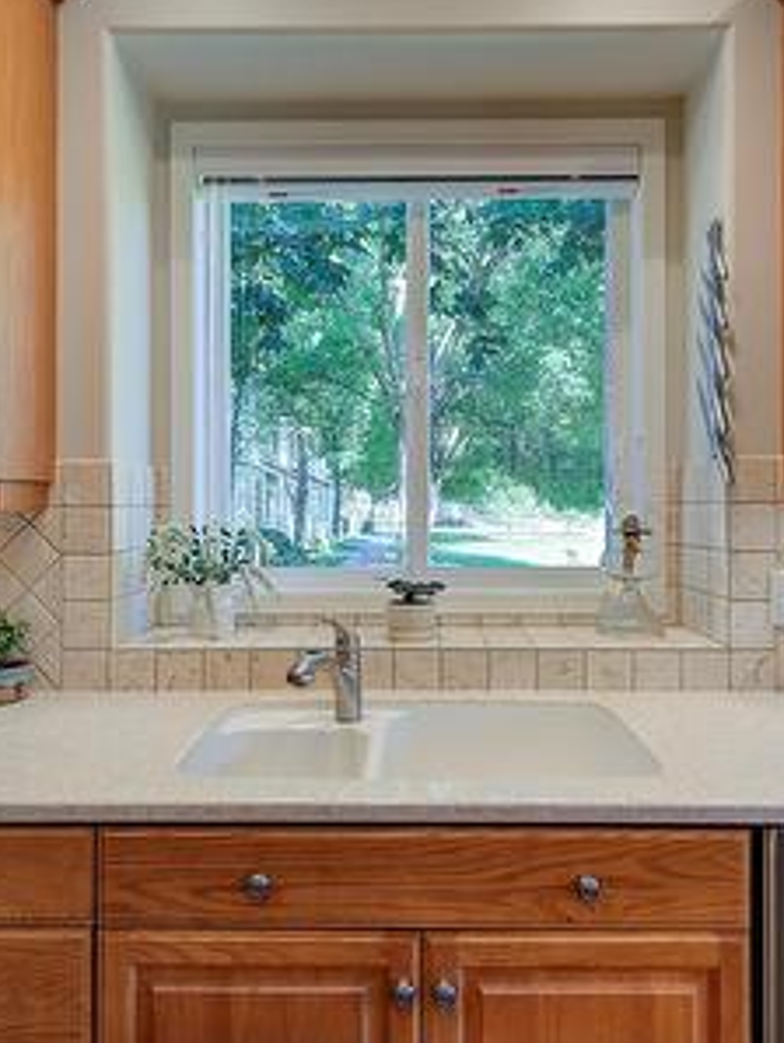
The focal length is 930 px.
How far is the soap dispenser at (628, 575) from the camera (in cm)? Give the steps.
Edges: (629, 512), (628, 633)
Actual span ≈ 28.1 cm
Span in pixels = √((629 − 628)² + (633 − 512)²) = 121 px
Depth = focal length × actual span / span in pixels = 930 × 28.1 / 121 = 216.0 cm
